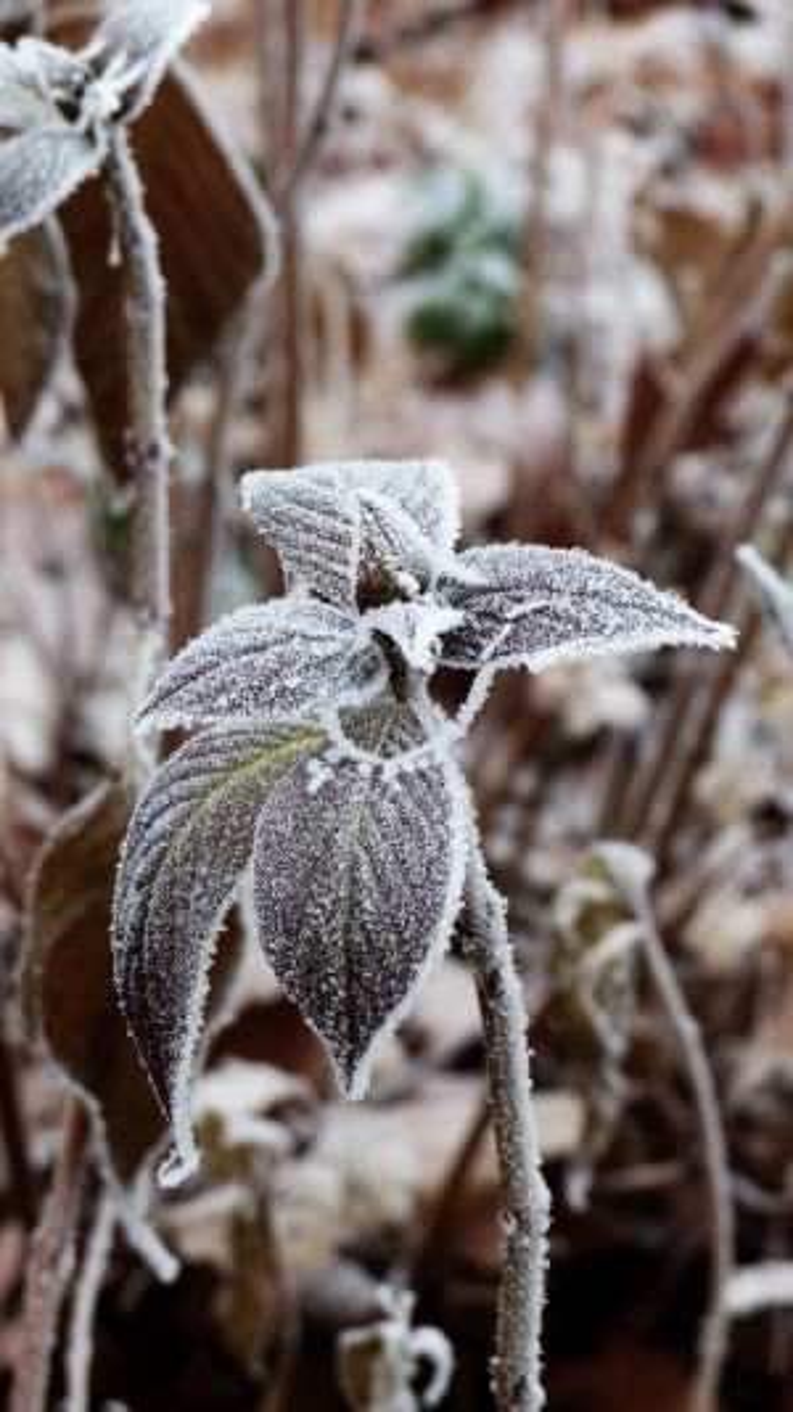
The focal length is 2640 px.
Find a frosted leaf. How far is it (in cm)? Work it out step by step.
Position in the image: (188, 897)
Opposite edges: (162, 1177), (226, 728)
Size in pixels = sqrt((226 - 162)^2 + (1177 - 728)^2) = 454 px
Actual size: about 5.6 cm
Distance = focal length * actual size / size in pixels = 2640 * 5.6 / 454 = 32.6 cm
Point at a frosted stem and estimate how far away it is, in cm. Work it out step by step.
Position in the image: (144, 416)
Opposite edges: (117, 130), (144, 776)
Size in pixels = sqrt((144 - 117)^2 + (776 - 130)^2) = 647 px
Actual size: about 9.8 cm
Distance = focal length * actual size / size in pixels = 2640 * 9.8 / 647 = 40.0 cm
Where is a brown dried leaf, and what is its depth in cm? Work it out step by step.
Position in the image: (91, 977)
Opposite edges: (75, 813), (122, 1183)
Size in pixels = sqrt((122 - 75)^2 + (1183 - 813)^2) = 373 px
Actual size: about 6.0 cm
Distance = focal length * actual size / size in pixels = 2640 * 6.0 / 373 = 42.5 cm
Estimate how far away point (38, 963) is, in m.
0.418
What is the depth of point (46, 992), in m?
0.420
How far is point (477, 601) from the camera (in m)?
0.331
